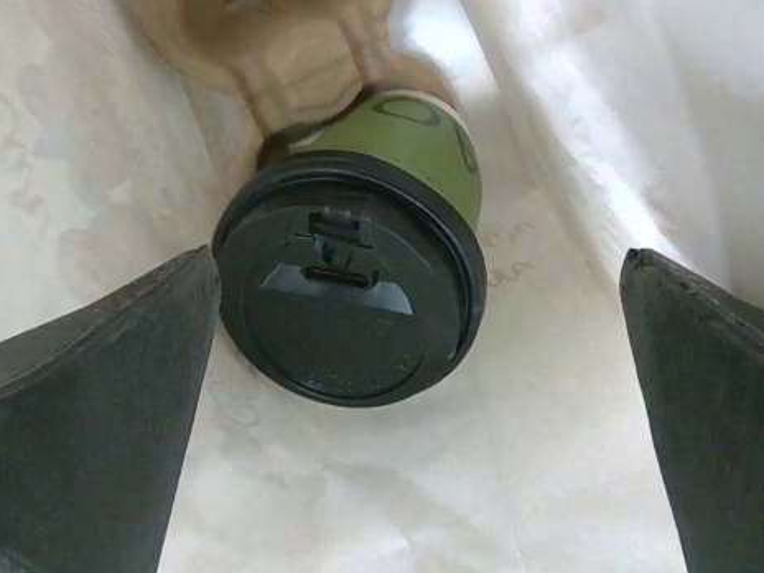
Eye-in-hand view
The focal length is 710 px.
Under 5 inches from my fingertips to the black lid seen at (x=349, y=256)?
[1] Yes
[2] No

[1] Yes

